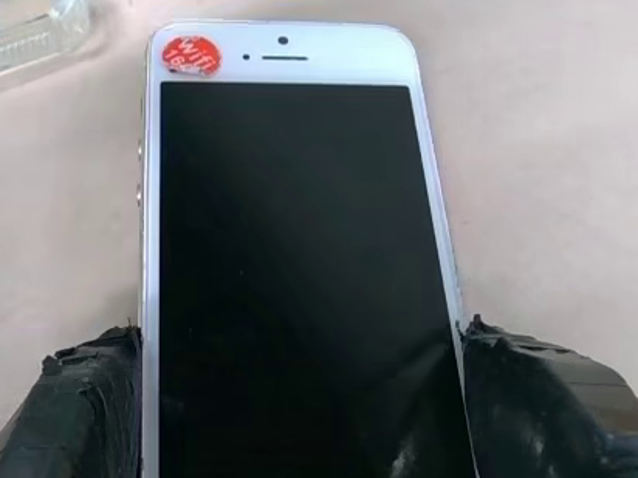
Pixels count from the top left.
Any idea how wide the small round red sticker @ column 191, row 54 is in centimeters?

1.1 centimeters

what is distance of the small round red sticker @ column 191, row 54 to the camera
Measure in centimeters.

12.1 centimeters

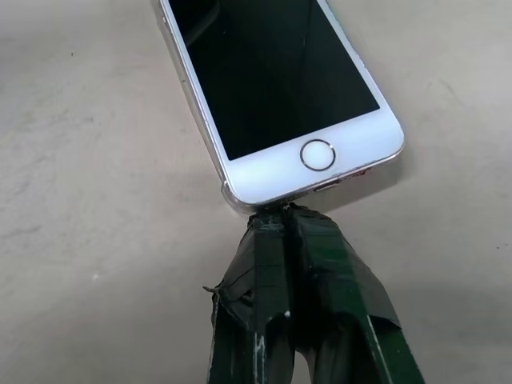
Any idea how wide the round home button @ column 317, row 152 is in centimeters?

1.1 centimeters

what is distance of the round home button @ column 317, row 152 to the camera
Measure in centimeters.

9.7 centimeters

